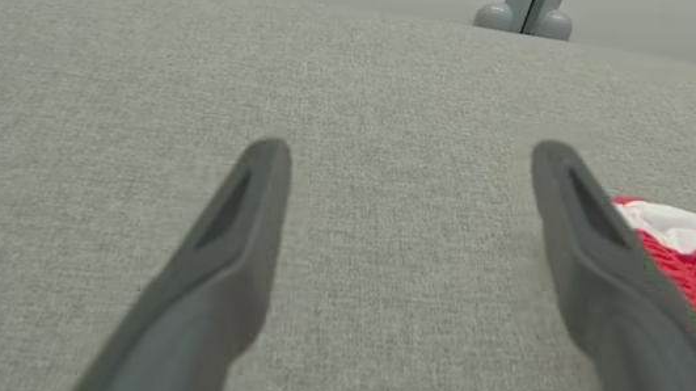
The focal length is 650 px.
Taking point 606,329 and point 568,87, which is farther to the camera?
point 568,87

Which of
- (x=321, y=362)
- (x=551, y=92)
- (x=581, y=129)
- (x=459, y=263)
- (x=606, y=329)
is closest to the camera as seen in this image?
(x=606, y=329)

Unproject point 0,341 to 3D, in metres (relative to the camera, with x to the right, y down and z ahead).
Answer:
(-0.095, 0.039, 0.193)

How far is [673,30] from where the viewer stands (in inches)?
26.31

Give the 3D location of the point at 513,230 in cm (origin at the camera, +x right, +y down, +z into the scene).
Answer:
(6.3, 1.3, 24.2)

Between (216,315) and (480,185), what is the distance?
0.19 metres

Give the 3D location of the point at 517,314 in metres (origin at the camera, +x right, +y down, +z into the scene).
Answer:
(0.057, 0.040, 0.216)

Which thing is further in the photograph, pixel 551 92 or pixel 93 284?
pixel 551 92

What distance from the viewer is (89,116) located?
0.862ft

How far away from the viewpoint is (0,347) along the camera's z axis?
0.630 feet

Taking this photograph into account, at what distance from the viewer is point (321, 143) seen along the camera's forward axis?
266 mm

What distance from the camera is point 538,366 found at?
20.4 cm

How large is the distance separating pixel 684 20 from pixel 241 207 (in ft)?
2.35

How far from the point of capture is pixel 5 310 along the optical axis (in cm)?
20.0

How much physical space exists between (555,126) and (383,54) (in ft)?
0.33

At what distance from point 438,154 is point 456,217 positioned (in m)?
0.04

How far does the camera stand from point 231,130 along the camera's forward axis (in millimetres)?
266

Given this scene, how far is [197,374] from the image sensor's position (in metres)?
0.07

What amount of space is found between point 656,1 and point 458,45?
41.8 centimetres

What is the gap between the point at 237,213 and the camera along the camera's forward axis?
0.09 metres

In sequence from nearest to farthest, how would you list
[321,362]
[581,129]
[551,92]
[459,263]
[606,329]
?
[606,329] < [321,362] < [459,263] < [581,129] < [551,92]

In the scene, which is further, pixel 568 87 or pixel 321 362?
pixel 568 87

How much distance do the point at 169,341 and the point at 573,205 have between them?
5.3 centimetres
